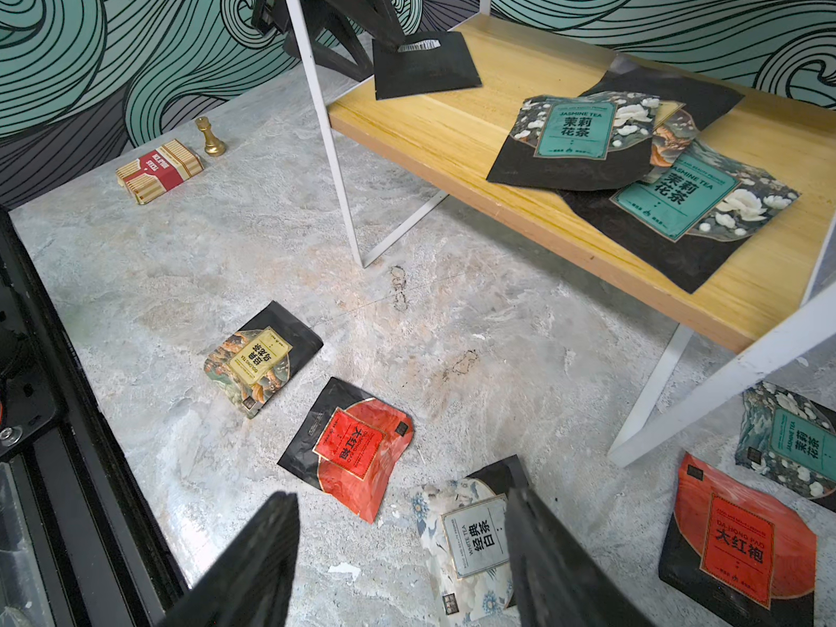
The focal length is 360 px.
the dark sachet seen at x=275, y=344 left or right of hand: left
the dark sachet seen at x=275, y=344 distance from lens (centimeters): 33.9
